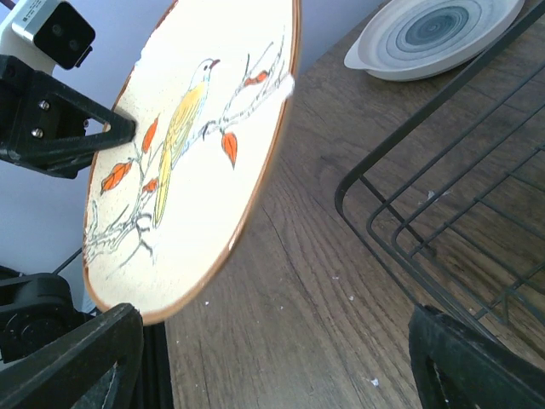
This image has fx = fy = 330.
Q1. Keeping the dish rack at pixel (436, 225) still, would the gripper need to go left to be in line with it?
A1. no

Q2. Would a 59 mm advance along the gripper axis leave the fingertips short of the level of the cream plate at pixel (171, 196)?
A2. yes

Q3. For lining up with the cream plate at pixel (171, 196), which lateral direction is correct for the gripper?
A3. left

